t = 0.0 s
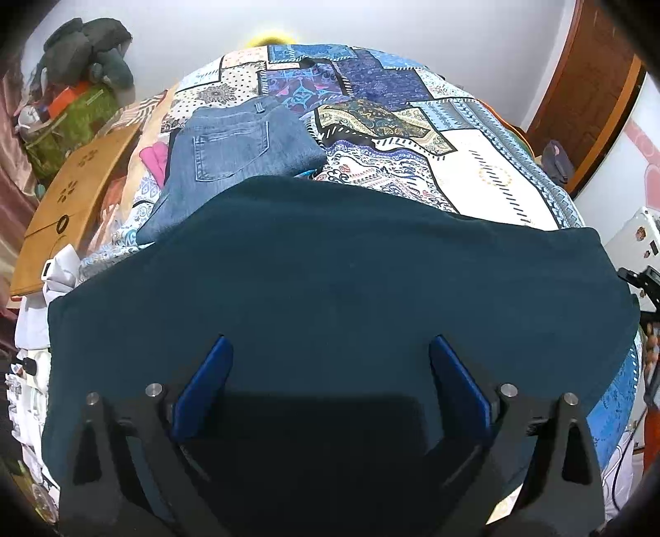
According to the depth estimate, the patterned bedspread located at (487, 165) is 32 centimeters from the camera.
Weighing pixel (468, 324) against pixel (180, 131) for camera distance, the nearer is pixel (468, 324).
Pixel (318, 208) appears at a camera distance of 18 centimeters.
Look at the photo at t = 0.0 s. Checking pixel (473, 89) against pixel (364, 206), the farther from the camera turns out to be pixel (473, 89).
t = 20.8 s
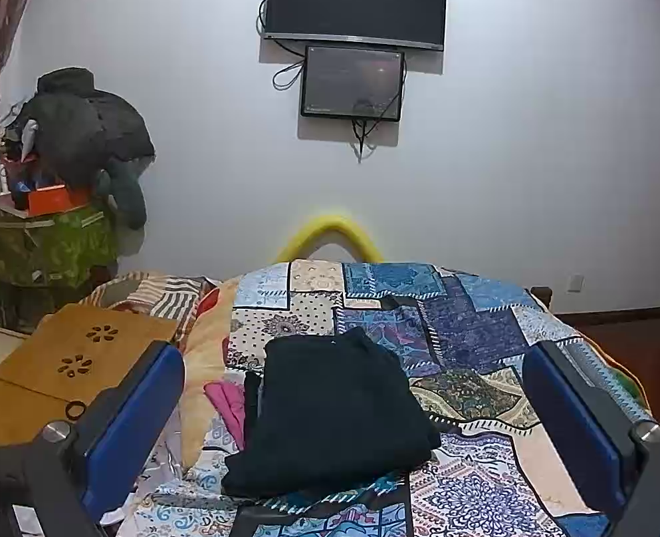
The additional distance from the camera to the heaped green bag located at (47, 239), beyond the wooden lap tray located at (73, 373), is 62 centimeters.
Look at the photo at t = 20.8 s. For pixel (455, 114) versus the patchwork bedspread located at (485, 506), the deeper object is pixel (455, 114).
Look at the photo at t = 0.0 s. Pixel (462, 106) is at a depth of 43 centimeters.
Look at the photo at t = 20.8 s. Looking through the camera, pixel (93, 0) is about 138 centimeters away.
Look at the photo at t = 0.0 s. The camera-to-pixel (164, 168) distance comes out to 32 centimeters.
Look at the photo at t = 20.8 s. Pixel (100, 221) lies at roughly 154 centimeters from the camera.
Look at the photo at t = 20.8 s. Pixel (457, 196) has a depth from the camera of 170 centimeters.
